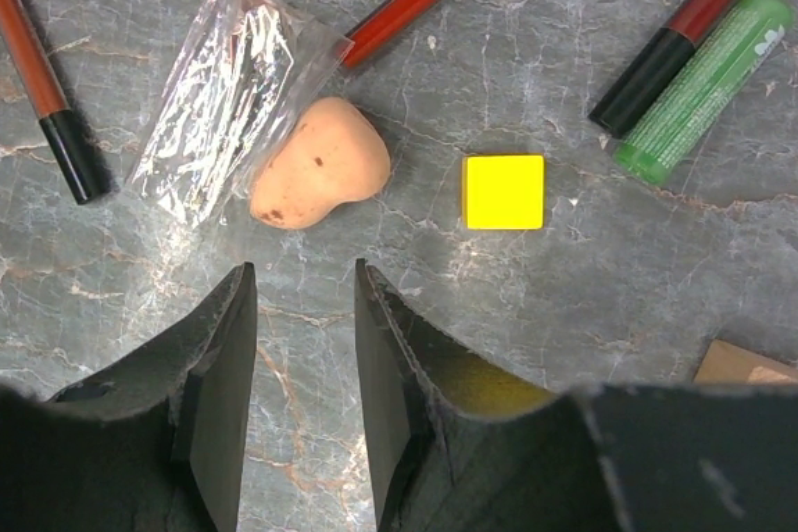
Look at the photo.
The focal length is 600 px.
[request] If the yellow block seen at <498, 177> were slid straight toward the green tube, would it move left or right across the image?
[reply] right
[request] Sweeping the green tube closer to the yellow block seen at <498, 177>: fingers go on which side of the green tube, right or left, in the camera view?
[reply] right
